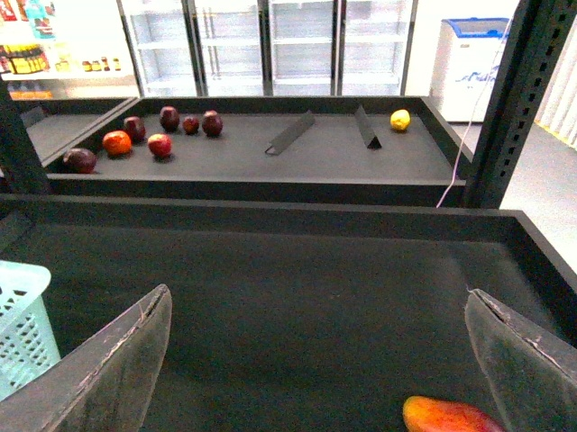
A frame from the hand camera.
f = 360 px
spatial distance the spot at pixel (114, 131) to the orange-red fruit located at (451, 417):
120 centimeters
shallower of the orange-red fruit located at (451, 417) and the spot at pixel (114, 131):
The orange-red fruit located at (451, 417)
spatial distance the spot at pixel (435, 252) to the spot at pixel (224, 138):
84 centimeters
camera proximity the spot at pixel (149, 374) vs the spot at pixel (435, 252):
The spot at pixel (149, 374)
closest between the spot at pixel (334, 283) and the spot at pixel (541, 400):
The spot at pixel (541, 400)
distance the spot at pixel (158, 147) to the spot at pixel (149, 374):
114 centimeters
